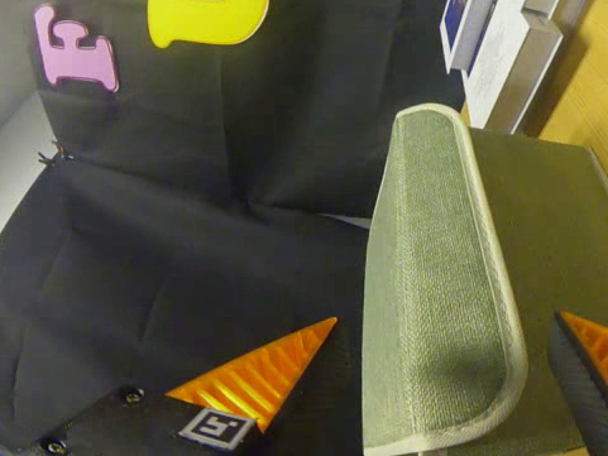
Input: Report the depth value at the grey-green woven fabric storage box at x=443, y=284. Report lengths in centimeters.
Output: 16.8 centimeters
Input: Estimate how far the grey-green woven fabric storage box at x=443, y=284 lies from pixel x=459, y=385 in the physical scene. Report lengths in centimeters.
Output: 5.1 centimeters
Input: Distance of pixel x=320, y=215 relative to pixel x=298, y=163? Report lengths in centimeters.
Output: 17.7 centimeters
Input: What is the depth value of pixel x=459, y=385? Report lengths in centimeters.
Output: 13.8 centimeters
